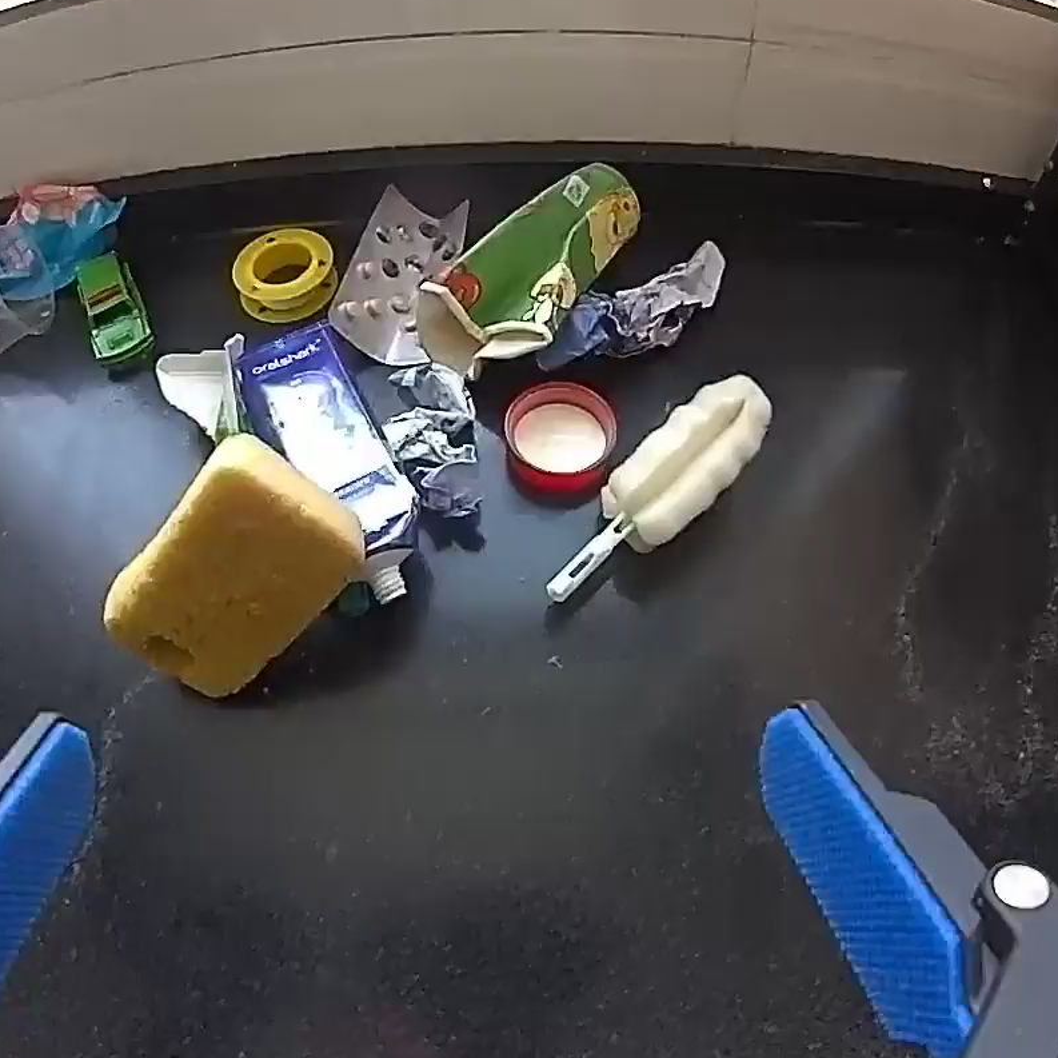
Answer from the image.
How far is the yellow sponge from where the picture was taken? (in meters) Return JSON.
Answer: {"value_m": 0.279}
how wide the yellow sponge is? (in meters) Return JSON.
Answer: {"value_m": 0.064}
